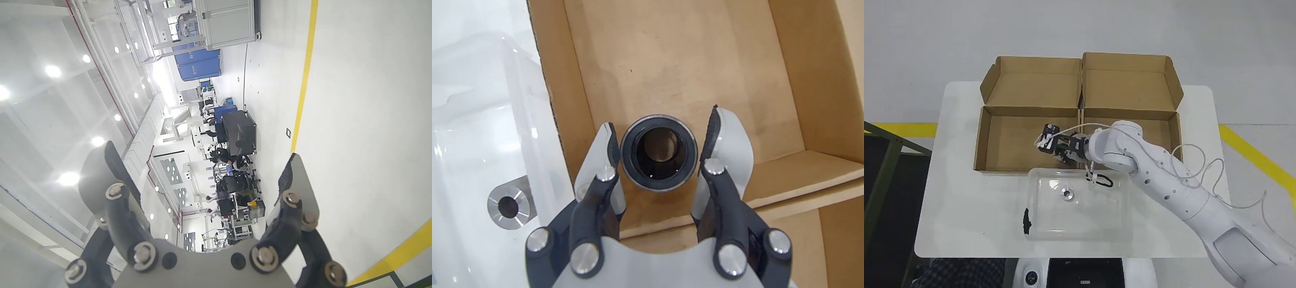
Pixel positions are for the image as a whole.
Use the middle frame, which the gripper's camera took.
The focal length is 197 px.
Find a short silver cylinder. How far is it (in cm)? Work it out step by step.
Location: (510, 206)
Endpoints: (504, 184), (519, 228)
Apparent span = sqrt((519 - 504)^2 + (228 - 184)^2) = 46 px
Physical span ≈ 3.7 cm
Depth = focal length * physical span / apparent span = 197 * 3.7 / 46 = 15.8 cm
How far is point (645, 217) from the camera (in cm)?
14.4
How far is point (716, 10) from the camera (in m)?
0.19
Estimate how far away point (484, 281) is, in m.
0.20
